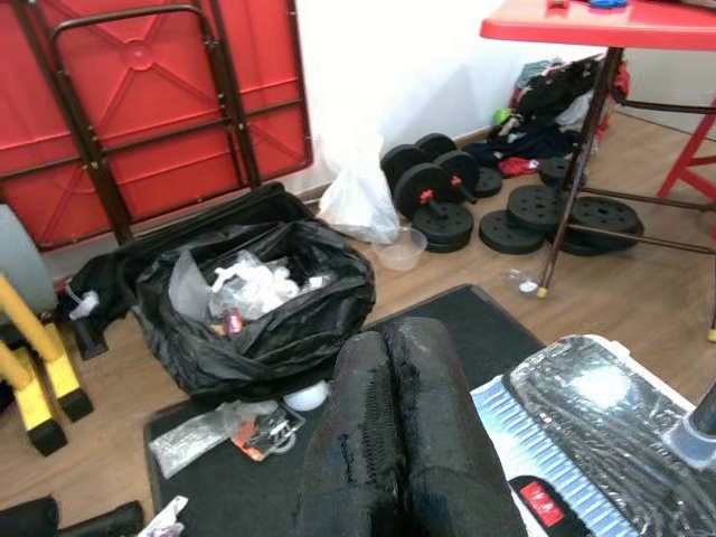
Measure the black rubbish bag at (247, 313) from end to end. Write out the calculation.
True span ≈ 48.2 cm
Edge pixels: (149, 346), (372, 272)
Apparent span = √((372 − 149)² + (346 − 272)²) = 235 px
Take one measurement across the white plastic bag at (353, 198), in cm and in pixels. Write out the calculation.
True span ≈ 30.1 cm
Edge pixels: (343, 148), (363, 241)
Apparent span = √((363 − 343)² + (241 − 148)²) = 95 px
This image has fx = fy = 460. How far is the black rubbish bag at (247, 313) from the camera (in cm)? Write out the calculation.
Distance = focal length × true span / apparent span = 460 × 48.2 / 235 = 94.3 cm
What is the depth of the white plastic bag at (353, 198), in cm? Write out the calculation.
Distance = focal length × true span / apparent span = 460 × 30.1 / 95 = 145.7 cm
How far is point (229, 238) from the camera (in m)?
1.07
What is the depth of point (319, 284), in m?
1.04
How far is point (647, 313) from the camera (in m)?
1.20
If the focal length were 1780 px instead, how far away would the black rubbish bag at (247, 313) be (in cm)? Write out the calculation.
Distance = focal length × true span / apparent span = 1780 × 48.2 / 235 = 365.1 cm
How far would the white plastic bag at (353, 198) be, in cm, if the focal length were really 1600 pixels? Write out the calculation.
Distance = focal length × true span / apparent span = 1600 × 30.1 / 95 = 506.9 cm
